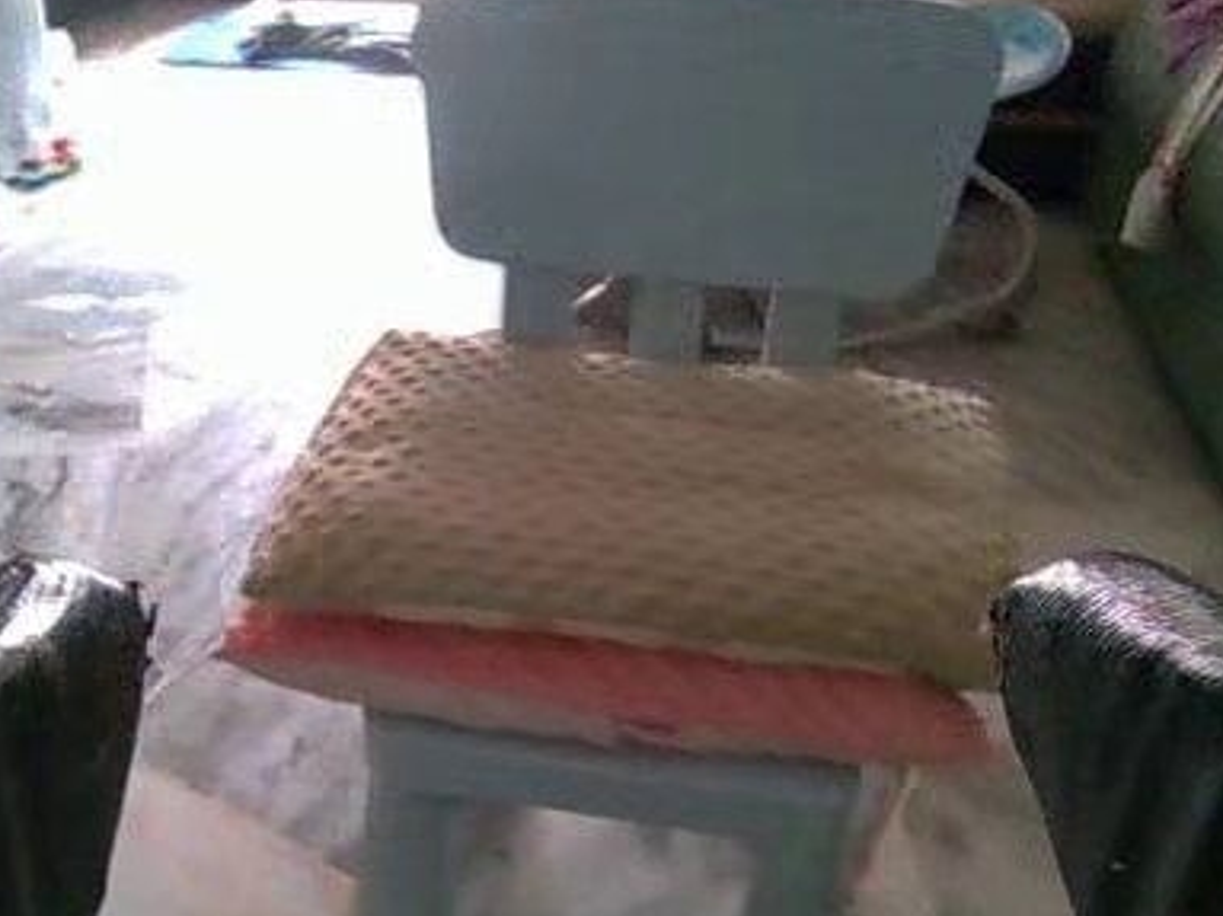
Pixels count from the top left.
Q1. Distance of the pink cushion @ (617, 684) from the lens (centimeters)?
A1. 71.8 centimeters.

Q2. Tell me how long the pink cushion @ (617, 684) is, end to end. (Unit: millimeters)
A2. 427 millimeters.

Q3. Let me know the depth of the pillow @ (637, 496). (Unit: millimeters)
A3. 758 millimeters.

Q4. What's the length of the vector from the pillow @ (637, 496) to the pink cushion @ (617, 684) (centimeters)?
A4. 11.2 centimeters.

